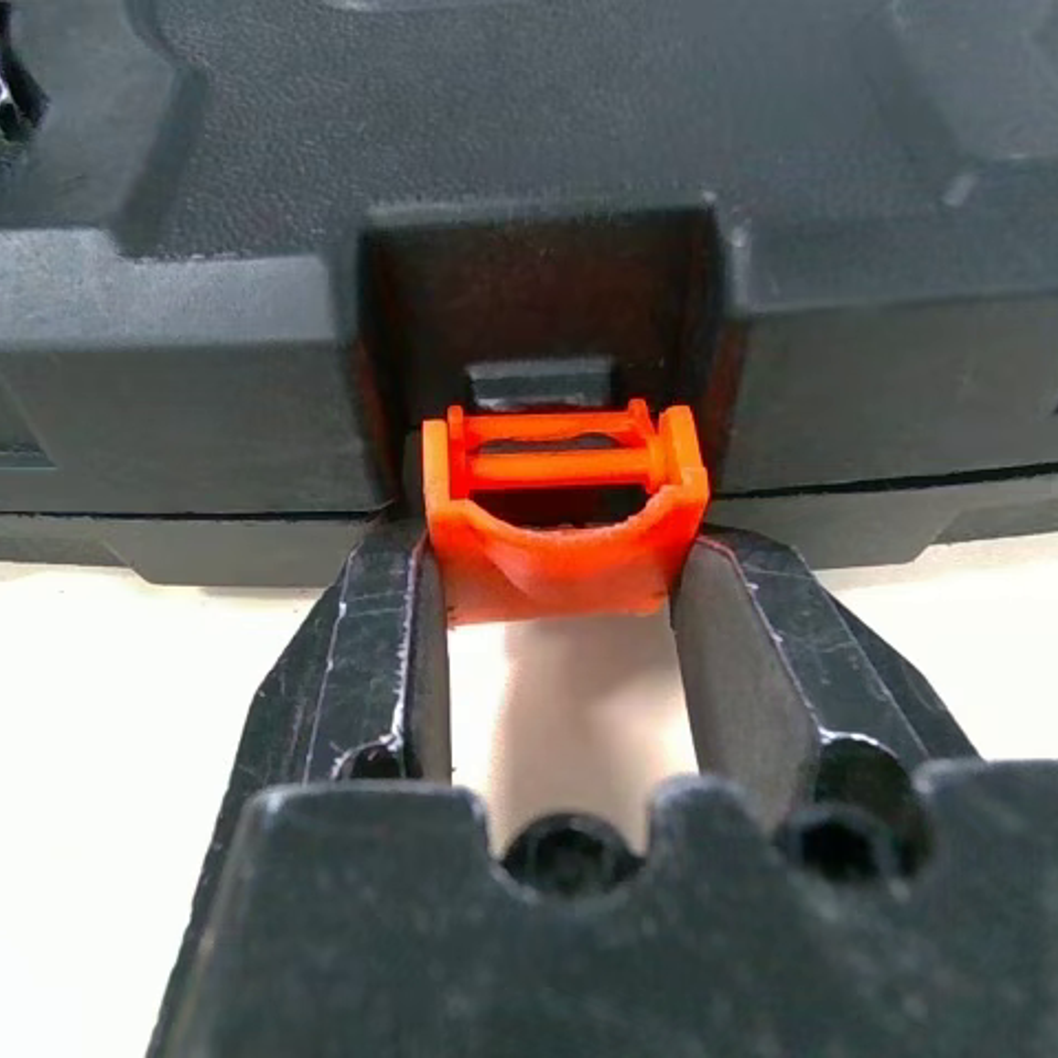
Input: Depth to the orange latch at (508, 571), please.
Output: About 0.093 metres from the camera.
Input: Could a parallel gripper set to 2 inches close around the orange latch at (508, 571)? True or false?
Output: True.
